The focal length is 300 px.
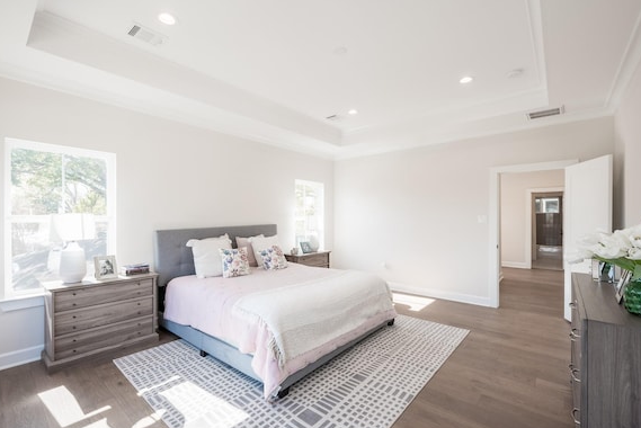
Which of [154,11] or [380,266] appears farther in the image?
[380,266]

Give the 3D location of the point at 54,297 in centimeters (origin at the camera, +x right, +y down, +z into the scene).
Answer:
(-233, 73, 261)

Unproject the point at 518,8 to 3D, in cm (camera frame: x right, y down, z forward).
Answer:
(143, -149, 222)

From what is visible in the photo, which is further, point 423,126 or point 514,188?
point 514,188

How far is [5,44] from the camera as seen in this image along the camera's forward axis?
7.47 ft

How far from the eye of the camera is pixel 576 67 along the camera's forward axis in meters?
2.74

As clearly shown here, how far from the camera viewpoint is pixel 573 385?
2.03m

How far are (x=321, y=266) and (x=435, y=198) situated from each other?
231 centimetres

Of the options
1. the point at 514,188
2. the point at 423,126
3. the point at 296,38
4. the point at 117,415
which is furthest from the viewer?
the point at 514,188

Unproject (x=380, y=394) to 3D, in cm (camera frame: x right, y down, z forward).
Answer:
(46, 140, 237)

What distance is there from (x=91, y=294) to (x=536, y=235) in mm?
10133

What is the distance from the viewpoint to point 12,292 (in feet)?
9.04

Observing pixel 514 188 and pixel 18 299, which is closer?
pixel 18 299

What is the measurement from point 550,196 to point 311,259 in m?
7.18

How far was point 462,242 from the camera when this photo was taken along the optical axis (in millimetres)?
4865

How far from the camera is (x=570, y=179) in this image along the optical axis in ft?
13.1

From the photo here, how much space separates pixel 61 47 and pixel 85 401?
9.12ft

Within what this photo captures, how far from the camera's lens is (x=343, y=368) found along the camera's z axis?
2.75 meters

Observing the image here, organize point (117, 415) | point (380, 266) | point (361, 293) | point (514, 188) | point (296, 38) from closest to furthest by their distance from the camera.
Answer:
point (117, 415), point (296, 38), point (361, 293), point (380, 266), point (514, 188)

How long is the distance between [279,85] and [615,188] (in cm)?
411

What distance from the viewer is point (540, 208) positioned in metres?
8.67

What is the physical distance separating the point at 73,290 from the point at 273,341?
1957 millimetres

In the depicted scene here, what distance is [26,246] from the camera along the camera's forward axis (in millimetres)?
2838
